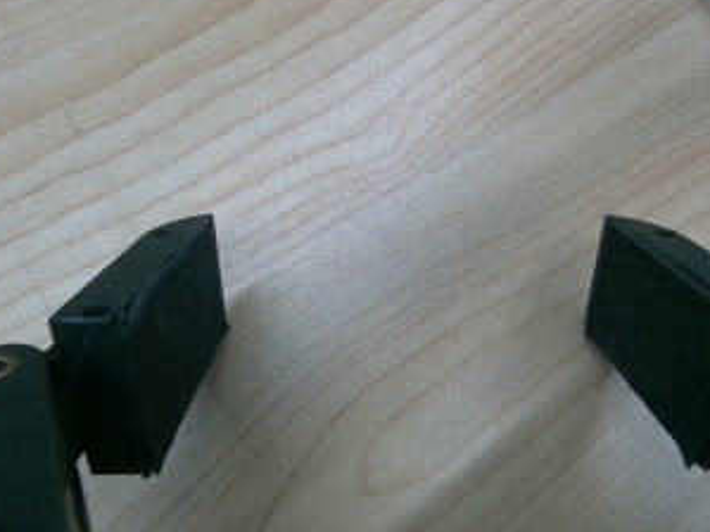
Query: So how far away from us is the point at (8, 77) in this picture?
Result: 0.131 metres
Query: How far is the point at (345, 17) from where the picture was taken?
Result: 0.138 metres
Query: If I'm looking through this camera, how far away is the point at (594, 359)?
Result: 0.099 metres
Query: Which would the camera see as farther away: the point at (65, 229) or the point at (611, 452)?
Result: the point at (65, 229)
